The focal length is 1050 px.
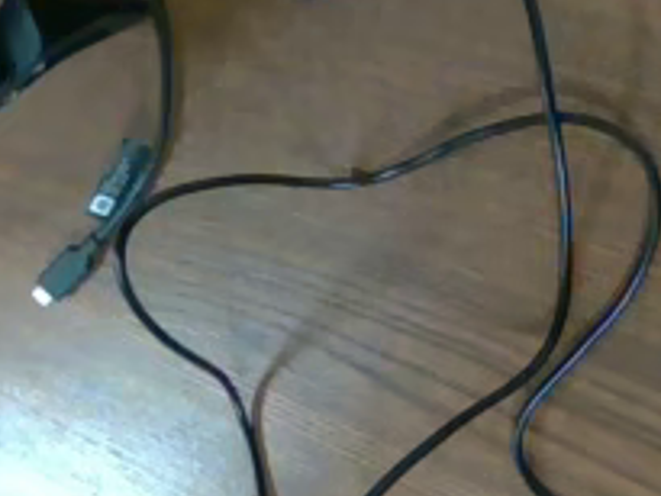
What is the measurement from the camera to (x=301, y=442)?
0.370 meters

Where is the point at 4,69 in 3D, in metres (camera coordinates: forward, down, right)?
(0.340, -0.056, -0.103)

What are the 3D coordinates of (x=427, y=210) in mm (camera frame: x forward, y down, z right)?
(344, -12, 32)

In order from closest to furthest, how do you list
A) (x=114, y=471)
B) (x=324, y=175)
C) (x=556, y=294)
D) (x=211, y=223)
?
1. (x=556, y=294)
2. (x=324, y=175)
3. (x=211, y=223)
4. (x=114, y=471)

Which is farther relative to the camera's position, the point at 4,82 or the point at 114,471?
the point at 114,471

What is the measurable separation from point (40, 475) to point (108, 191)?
126 millimetres

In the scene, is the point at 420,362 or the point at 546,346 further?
the point at 420,362

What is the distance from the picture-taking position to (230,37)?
38.5 cm

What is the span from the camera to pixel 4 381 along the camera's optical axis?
0.449 metres

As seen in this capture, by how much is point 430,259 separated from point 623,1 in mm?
99

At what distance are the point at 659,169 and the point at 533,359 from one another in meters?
0.069

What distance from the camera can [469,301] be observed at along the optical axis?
336 millimetres

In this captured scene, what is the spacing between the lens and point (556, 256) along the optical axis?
0.321 m

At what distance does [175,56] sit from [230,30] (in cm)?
2.6

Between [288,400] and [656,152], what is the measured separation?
0.504 feet

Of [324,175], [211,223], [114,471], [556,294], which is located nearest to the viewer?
[556,294]

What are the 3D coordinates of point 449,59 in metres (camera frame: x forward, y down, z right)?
(0.340, -0.060, 0.038)

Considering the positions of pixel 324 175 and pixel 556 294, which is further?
pixel 324 175

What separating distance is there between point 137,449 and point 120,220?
9.0 centimetres

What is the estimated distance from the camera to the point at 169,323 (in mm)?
401

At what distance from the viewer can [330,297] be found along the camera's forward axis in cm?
36.3

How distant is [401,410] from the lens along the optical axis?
0.349 m

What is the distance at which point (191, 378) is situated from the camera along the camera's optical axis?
0.396 m
